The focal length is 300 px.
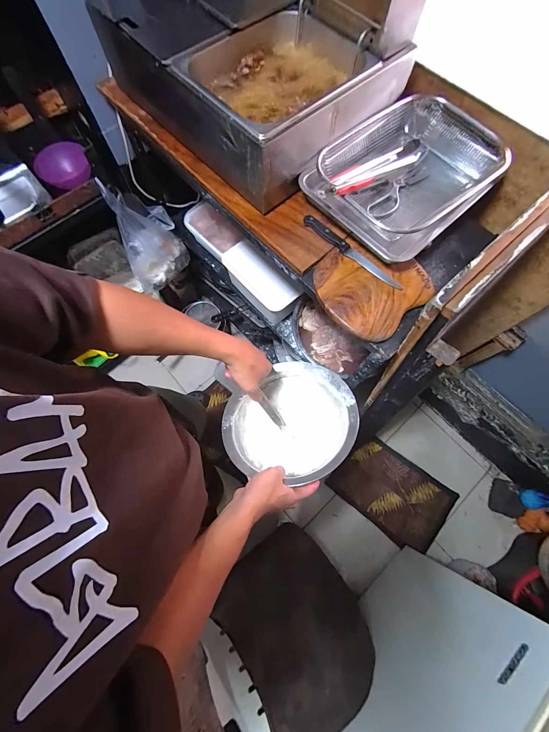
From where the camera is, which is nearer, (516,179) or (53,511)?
(53,511)

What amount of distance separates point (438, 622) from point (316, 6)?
1.48 meters

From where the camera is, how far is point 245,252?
3.096ft

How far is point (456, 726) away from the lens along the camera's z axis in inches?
23.34

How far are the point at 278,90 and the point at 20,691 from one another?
2.983 ft

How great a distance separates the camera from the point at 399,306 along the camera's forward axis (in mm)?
575

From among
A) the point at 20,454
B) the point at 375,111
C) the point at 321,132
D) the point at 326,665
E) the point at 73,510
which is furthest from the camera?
the point at 326,665

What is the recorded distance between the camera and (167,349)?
0.44m

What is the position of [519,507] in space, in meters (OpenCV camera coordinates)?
(1.040, 0.601, 1.259)

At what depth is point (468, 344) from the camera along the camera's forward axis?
3.433ft

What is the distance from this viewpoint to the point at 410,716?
67.8cm

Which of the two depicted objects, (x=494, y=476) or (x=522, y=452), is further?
(x=494, y=476)

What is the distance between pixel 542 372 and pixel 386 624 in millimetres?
1101

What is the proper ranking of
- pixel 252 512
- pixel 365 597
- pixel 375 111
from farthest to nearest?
1. pixel 365 597
2. pixel 375 111
3. pixel 252 512

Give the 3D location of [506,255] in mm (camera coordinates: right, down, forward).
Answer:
(371, -177, 474)

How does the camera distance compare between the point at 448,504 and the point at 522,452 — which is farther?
the point at 448,504

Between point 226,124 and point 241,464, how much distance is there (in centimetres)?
62.6

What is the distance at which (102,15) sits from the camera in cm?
63.9

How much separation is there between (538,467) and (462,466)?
279 millimetres

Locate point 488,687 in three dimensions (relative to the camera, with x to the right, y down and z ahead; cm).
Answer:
(43.0, 64.5, 59.5)

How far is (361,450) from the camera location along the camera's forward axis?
138.0 centimetres

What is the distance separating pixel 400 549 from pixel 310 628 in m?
0.61

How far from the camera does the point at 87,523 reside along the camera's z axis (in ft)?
0.83
